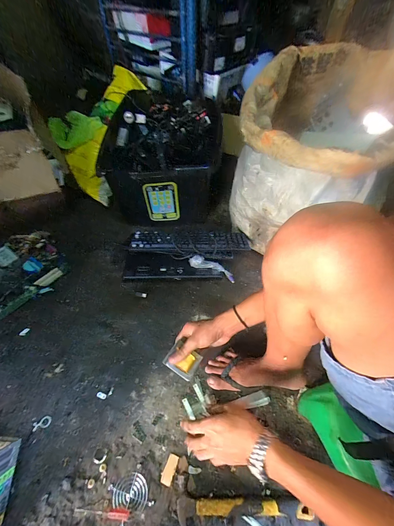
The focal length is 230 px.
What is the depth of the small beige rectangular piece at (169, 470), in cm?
51.0
